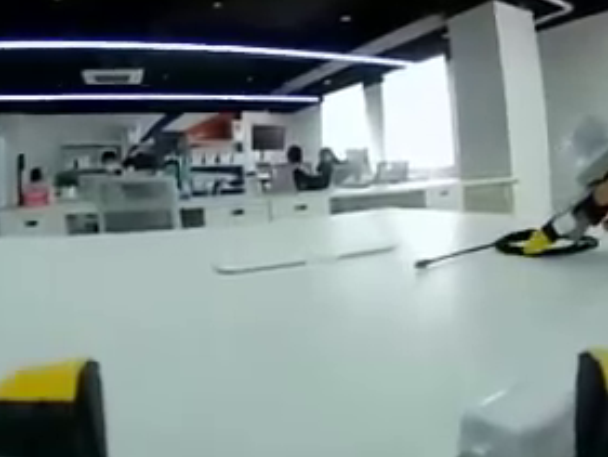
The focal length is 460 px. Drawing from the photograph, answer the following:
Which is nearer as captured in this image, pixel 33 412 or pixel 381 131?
pixel 33 412

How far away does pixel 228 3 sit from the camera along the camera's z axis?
4249 mm

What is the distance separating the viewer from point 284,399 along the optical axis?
0.261 metres

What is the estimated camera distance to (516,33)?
4258 millimetres

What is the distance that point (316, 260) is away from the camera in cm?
69.0

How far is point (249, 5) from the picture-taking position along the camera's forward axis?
4.360 meters

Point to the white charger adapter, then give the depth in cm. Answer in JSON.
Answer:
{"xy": [518, 440], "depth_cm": 13.4}

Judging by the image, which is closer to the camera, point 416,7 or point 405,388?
point 405,388

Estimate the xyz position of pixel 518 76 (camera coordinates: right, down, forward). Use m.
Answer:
(2.284, -1.553, 4.276)

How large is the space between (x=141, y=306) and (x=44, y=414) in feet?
1.335

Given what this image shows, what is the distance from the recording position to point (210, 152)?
646.1 centimetres

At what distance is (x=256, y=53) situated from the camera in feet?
18.328

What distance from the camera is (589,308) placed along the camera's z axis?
1.102 feet

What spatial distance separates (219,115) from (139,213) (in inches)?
176.57

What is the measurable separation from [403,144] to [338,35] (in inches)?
73.42

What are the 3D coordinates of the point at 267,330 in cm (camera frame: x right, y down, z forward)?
(-3.2, 8.9, 39.2)

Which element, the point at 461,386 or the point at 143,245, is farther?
the point at 143,245

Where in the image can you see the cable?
(464,252)

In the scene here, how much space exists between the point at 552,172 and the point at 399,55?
2.659 metres
